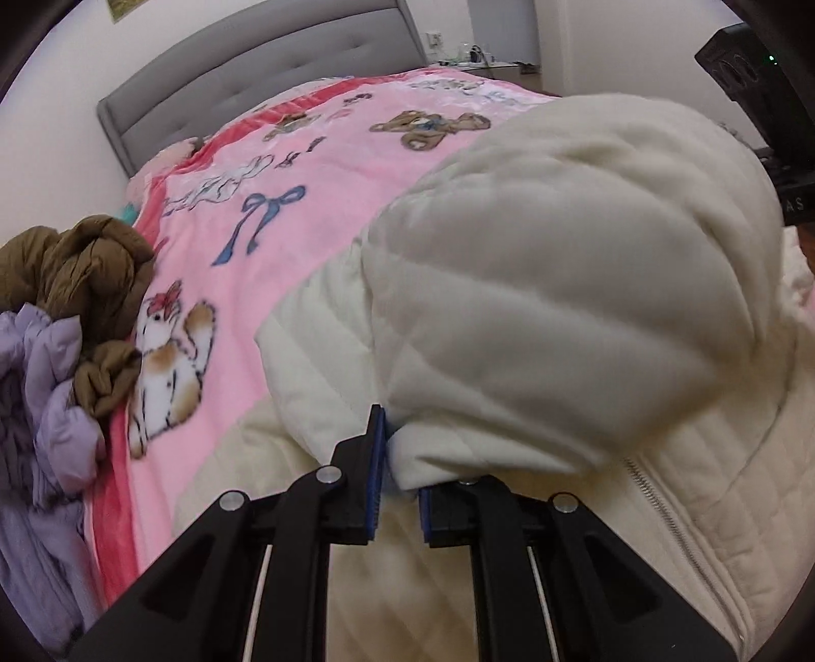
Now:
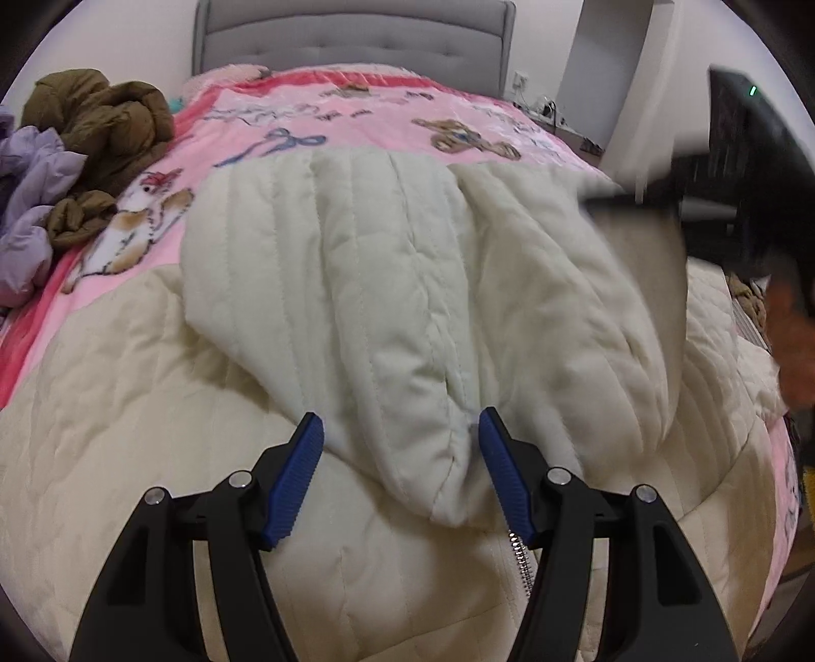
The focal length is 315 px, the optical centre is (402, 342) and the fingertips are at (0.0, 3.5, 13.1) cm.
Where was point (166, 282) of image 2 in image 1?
[267, 432]
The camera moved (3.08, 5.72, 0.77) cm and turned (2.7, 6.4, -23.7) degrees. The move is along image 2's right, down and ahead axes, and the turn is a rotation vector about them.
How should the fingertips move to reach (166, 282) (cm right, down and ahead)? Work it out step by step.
In image 1: (267, 432)
Lens distortion: too large to triangulate
Depth ≈ 14.9 cm
Right of the camera ≈ -14.4 cm
Down from the camera ≈ -3.7 cm
Offset = (right, down, depth) - fingertips = (-14.4, -3.7, 14.9) - (0.0, 3.5, 13.1) = (-14.4, -7.2, 1.8) cm
Between the fingers? no
